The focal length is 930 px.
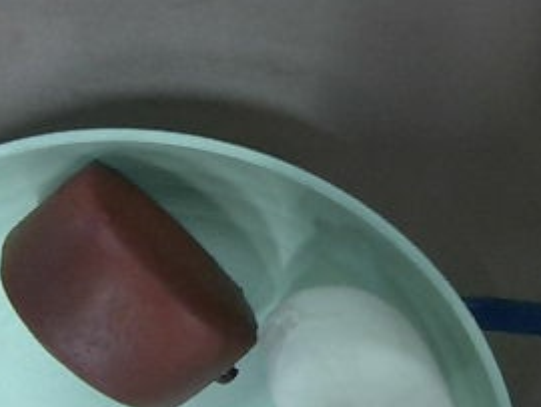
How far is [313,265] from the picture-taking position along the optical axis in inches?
10.03

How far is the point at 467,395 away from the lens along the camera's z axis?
0.247 meters

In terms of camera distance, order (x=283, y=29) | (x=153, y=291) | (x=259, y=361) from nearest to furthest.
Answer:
(x=153, y=291) < (x=283, y=29) < (x=259, y=361)

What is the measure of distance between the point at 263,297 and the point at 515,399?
0.079 metres

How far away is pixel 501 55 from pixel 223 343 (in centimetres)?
10.4

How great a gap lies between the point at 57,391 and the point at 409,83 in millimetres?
133

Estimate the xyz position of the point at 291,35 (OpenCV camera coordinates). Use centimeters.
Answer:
(0.6, -4.4, 24.6)

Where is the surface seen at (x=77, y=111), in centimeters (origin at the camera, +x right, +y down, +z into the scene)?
(-5.1, -2.5, 25.8)

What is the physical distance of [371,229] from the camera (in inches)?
8.99

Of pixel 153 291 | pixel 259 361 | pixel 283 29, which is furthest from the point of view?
pixel 259 361

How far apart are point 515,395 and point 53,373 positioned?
0.434ft

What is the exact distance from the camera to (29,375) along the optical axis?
27.6 cm

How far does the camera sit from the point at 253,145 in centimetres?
25.5

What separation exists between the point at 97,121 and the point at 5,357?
7.3cm

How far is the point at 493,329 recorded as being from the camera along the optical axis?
260 mm

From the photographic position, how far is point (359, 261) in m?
0.246

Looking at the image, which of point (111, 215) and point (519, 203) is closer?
point (111, 215)

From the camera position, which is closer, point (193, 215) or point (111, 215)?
point (111, 215)

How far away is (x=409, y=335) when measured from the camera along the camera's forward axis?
239 mm

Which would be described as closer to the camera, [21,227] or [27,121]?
[21,227]

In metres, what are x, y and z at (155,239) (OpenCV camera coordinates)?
(-0.027, 0.009, 0.232)

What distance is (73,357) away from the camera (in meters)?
0.227

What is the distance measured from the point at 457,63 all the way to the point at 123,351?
0.366ft
